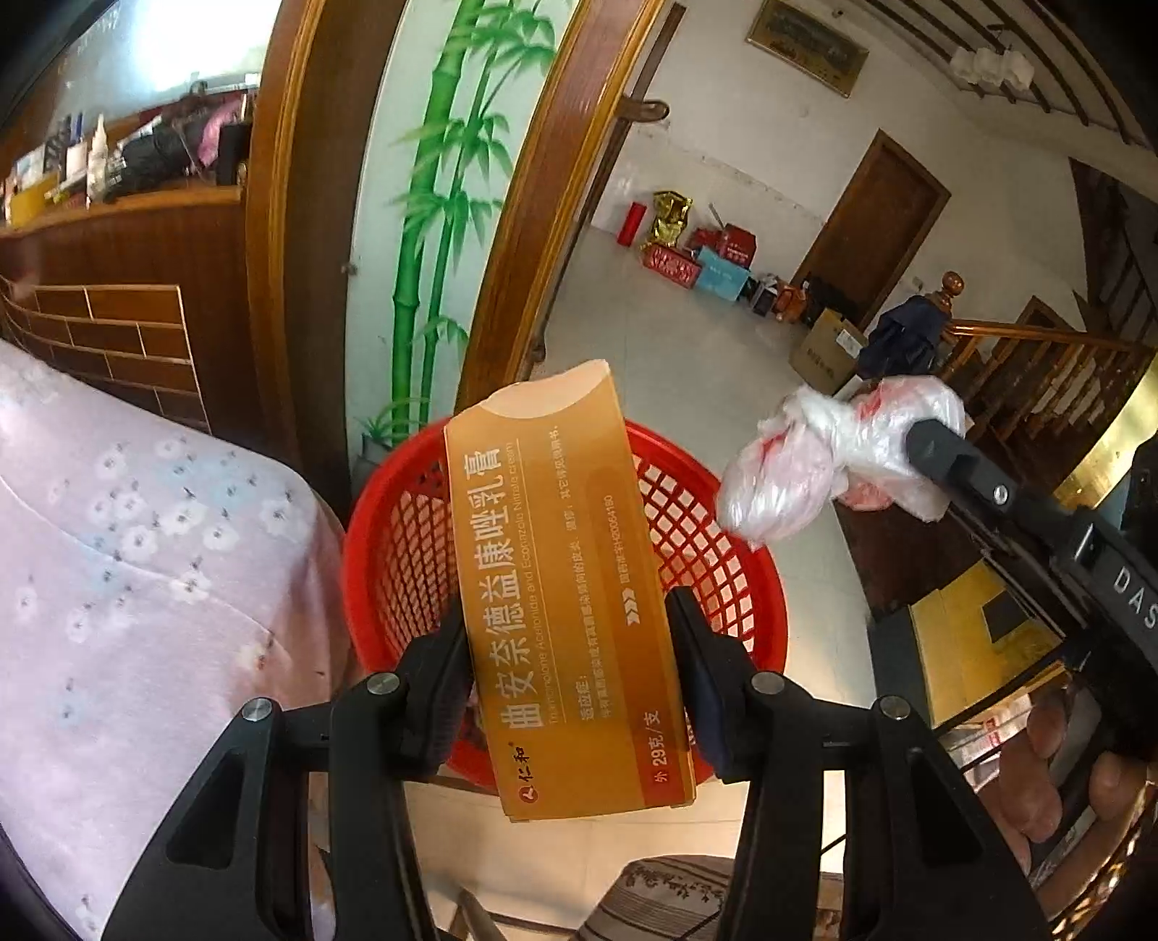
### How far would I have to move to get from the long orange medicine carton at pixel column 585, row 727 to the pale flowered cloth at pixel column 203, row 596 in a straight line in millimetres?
180 mm

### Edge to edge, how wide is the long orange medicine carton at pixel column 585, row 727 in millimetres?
42 mm

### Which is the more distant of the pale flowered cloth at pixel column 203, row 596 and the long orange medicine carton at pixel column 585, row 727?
the pale flowered cloth

